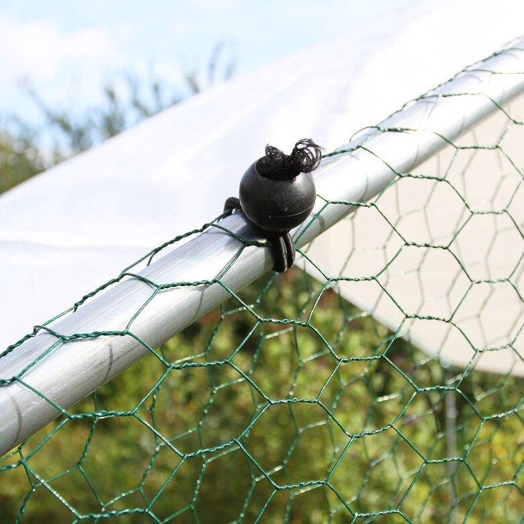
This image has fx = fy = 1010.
So how far is the black plastic ball connector at (279,196) from pixel (354,197)?
2.6 inches.
What distance separates the black plastic ball connector from the camera?
14.4 inches.
What is the depth value of pixel (196,261)?
14.6 inches.
Between pixel (94,334) and pixel (354,197), which is at greater depth?
Pixel (354,197).
What's the depth of pixel (464,91) in this frame?
18.7 inches.
Work out how far pixel (464,91) is from pixel (94,334).
8.9 inches.
